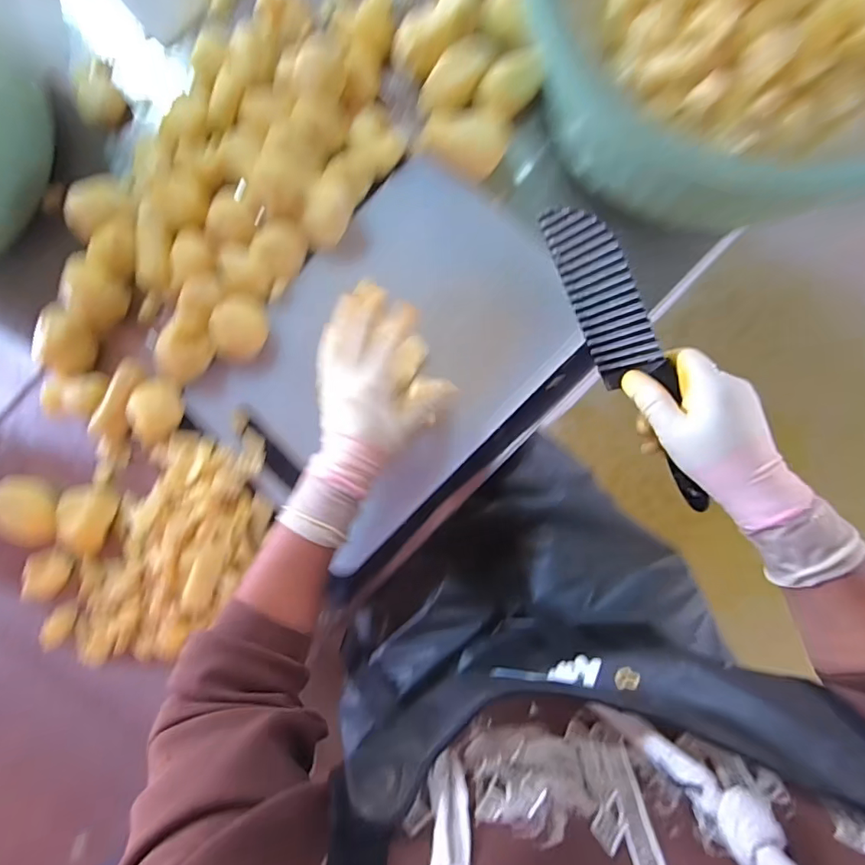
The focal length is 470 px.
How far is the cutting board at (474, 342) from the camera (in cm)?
49.2
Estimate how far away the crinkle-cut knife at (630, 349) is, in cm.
37.4
